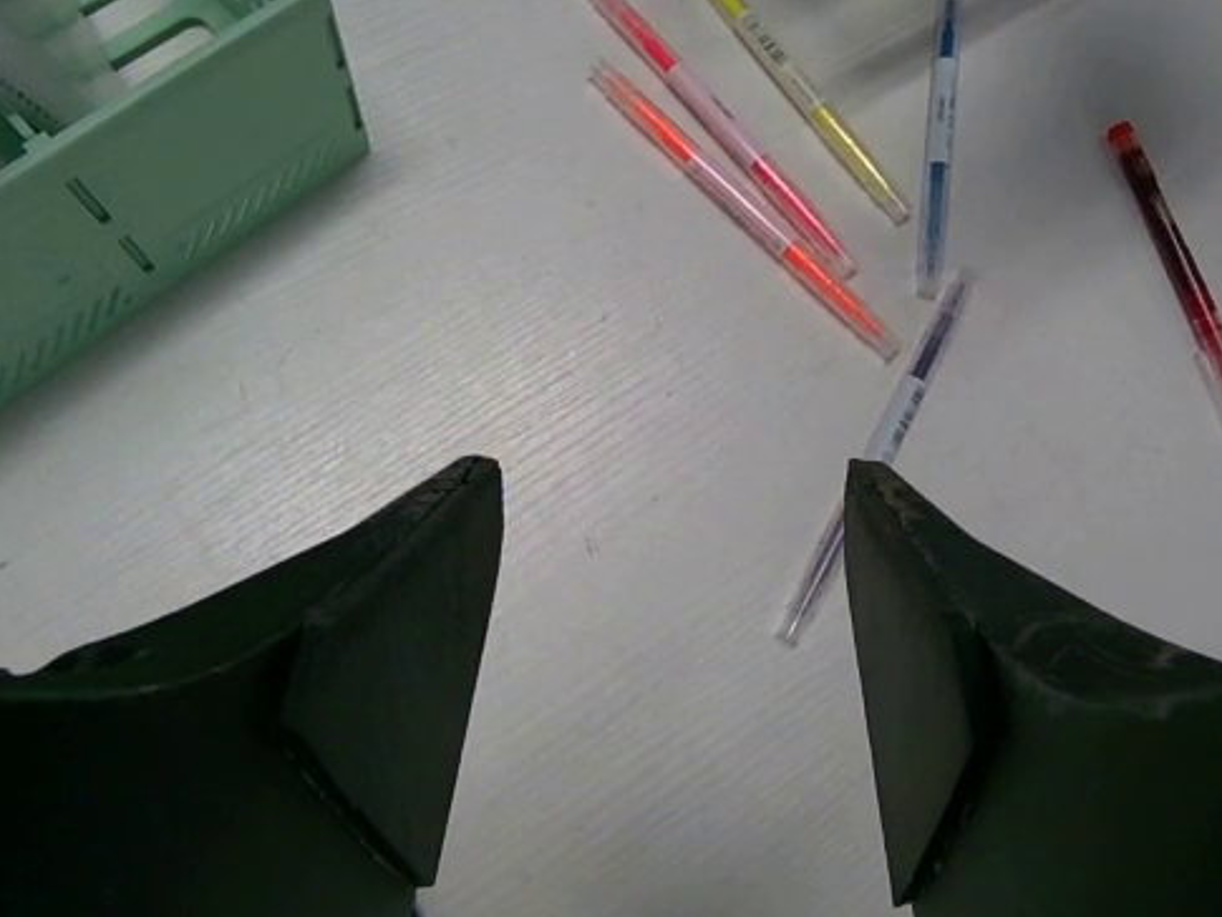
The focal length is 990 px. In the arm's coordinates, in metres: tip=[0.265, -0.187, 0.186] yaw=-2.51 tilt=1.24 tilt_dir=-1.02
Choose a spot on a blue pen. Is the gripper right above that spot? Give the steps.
Blue pen: at (943, 76)
Going straight down, the gripper lands at: (577, 607)
Error right in the image: about 0.136 m
Error up in the image: about 0.210 m
Image right, in the arm's axes = (cos(yaw), sin(yaw)) = (cos(-2.51), sin(-2.51)) = (-0.807, -0.590)
Image up, in the arm's axes = (-sin(yaw), cos(yaw)) = (0.590, -0.807)
Move = error right * image right + error up * image up = 0.136 * (-0.807, -0.590) + 0.210 * (0.590, -0.807) = (0.014, -0.250) m
New position = tip + move = (0.265, -0.187) + (0.014, -0.250) = (0.279, -0.437) m
Distance to move = sqrt(0.014^2 + (-0.250)^2) = 0.250 m
Lined up (within 0.02 m)? 0.250 >= 0.02, so no
